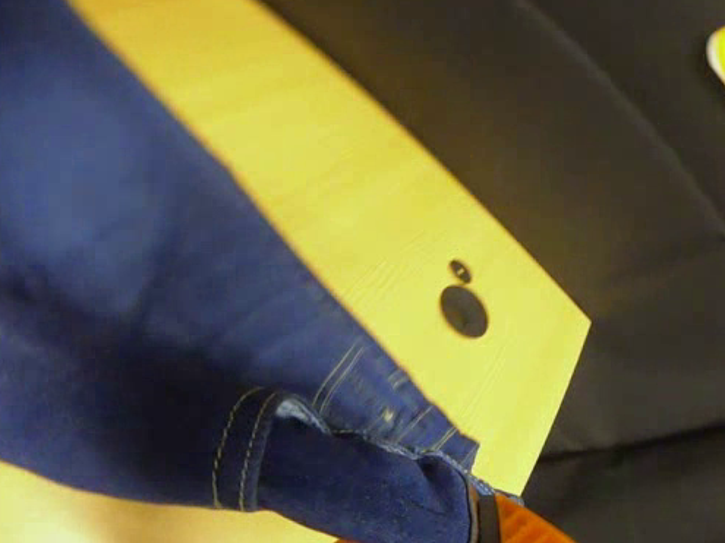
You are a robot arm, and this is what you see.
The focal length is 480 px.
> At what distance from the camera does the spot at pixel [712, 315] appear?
423 mm
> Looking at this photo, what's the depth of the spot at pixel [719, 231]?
356 mm
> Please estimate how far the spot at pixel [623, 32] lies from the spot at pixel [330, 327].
356 mm
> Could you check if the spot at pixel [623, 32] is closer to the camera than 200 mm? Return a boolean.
false
